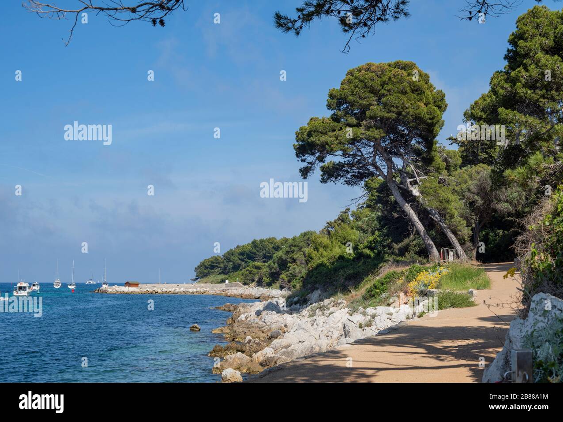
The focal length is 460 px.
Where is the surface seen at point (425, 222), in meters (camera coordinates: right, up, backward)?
(9.22, -0.74, -29.36)

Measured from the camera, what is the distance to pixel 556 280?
21.9 feet

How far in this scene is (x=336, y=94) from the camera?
1049 inches

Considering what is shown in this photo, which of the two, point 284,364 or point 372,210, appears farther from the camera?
point 372,210

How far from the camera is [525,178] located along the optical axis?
10660mm

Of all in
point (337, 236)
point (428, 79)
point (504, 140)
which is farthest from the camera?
point (337, 236)

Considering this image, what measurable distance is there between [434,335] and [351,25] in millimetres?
6645

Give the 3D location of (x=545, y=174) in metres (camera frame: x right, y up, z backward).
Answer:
(5.82, 0.81, -10.07)

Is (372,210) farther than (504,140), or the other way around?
(372,210)

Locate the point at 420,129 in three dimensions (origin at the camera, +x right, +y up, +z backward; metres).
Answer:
(7.83, 4.59, -25.73)

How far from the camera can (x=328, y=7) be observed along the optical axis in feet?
27.0

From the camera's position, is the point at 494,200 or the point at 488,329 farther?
the point at 494,200

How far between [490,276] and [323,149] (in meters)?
10.9

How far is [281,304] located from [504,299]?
2346 centimetres

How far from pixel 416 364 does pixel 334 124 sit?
66.5 ft

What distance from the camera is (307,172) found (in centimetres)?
2710

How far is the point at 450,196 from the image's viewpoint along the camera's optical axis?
2608 centimetres

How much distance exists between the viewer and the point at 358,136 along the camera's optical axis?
24902 millimetres

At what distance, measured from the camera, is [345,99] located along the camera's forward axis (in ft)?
86.2

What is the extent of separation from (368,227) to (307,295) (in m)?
7.22

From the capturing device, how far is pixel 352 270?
2927 centimetres

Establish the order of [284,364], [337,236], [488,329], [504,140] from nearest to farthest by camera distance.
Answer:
[284,364], [488,329], [504,140], [337,236]
